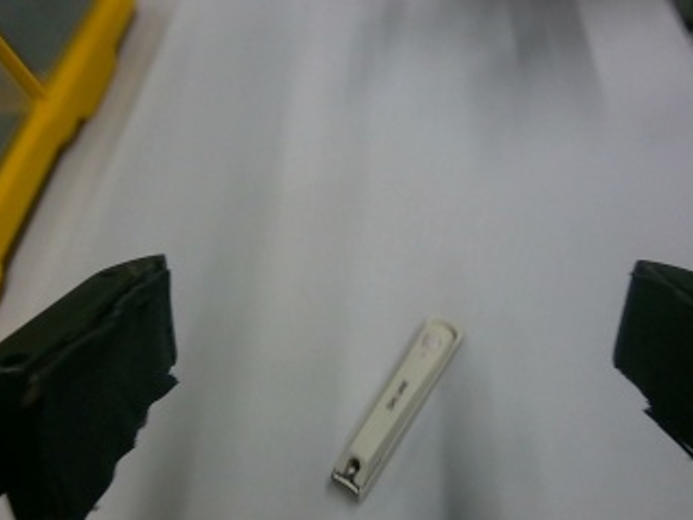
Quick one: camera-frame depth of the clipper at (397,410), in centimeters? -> 15.8 cm
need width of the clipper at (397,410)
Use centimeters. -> 1.6 cm
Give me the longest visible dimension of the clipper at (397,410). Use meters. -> 0.067 m
